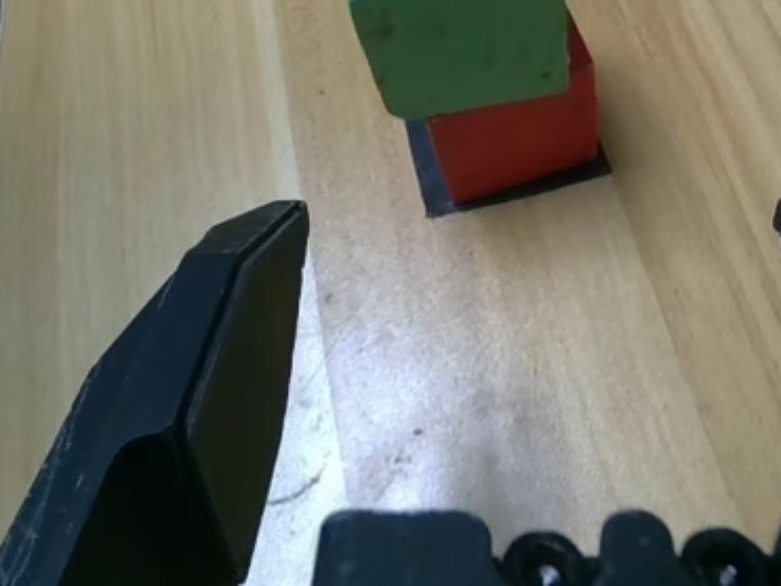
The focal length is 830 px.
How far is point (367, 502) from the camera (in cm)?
17.9
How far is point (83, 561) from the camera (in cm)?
7.1
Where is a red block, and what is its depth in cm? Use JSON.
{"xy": [502, 146], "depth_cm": 20.0}
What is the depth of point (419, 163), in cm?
22.1
